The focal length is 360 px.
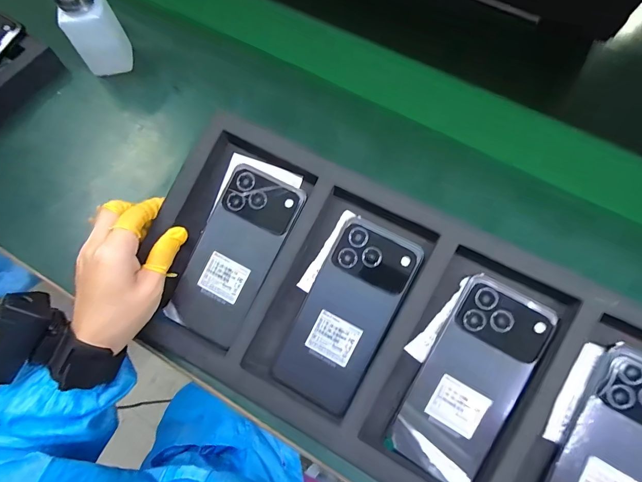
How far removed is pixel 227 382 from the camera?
301mm

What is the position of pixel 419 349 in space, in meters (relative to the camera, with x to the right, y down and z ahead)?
(0.085, 0.093, 0.306)

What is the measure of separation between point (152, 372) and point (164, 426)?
1.934 feet

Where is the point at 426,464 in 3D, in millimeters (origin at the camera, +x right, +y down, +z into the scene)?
(84, 178, 284)

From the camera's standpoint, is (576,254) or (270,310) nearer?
(270,310)

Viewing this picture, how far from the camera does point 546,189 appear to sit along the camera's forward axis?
1.363 ft

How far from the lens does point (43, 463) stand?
226mm

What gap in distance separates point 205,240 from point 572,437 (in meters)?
0.347

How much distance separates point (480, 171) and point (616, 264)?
17.1 cm

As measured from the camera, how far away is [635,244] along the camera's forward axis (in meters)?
0.368

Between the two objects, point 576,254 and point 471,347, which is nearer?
point 471,347

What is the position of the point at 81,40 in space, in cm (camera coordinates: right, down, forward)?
(-27.4, -23.0, 40.6)

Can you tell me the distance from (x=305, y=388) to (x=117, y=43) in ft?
1.499

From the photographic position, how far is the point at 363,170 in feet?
1.466

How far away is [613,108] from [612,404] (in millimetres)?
1258

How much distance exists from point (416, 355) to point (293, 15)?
0.442 metres

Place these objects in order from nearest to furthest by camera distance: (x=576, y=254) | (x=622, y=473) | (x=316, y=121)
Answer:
(x=622, y=473) < (x=576, y=254) < (x=316, y=121)

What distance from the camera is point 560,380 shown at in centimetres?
27.6

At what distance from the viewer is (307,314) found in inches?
12.40

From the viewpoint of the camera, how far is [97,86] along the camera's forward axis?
1.509 feet

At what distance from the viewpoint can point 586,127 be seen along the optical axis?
1.216 metres

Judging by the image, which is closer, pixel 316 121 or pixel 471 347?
pixel 471 347

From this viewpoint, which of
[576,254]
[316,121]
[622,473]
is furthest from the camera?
[316,121]
